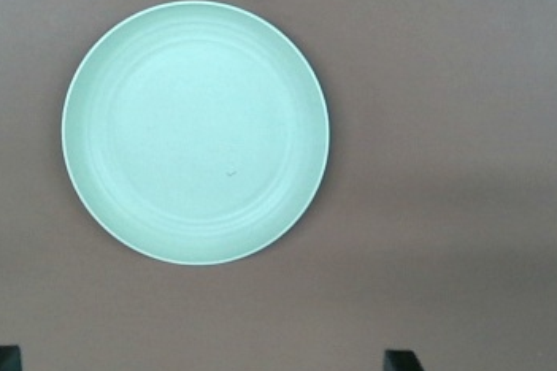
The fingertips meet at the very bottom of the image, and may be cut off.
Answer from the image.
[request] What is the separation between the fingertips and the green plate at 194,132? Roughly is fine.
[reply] Roughly 382 mm.
